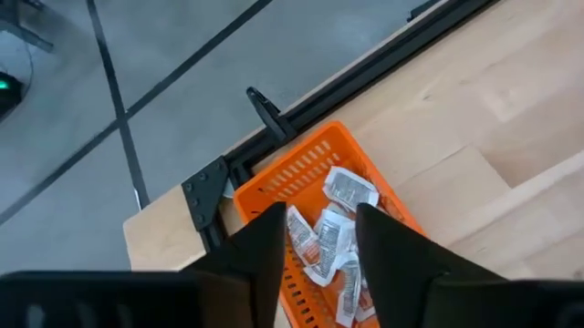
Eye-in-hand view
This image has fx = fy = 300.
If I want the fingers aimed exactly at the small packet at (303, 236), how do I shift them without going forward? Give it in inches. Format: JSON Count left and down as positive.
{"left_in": 0.1, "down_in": 3.7}
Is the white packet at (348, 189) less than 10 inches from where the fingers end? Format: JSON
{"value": true}
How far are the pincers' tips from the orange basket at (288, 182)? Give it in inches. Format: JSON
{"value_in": 6.5}
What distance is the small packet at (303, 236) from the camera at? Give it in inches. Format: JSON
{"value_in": 10.5}
